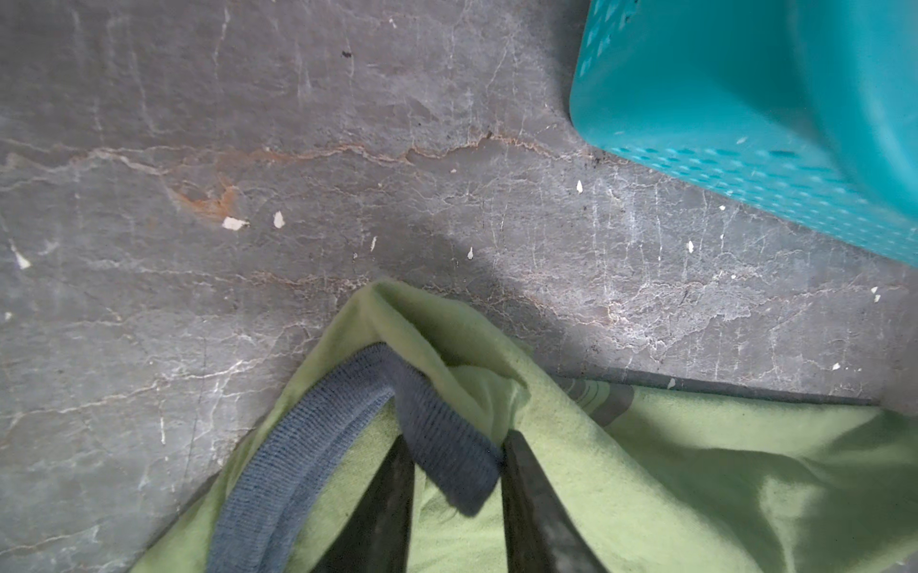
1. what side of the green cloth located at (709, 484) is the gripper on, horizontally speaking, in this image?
left
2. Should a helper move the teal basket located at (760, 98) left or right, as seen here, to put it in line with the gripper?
left
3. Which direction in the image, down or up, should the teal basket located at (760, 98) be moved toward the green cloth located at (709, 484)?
down
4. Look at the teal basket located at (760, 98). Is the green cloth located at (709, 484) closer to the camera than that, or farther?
farther
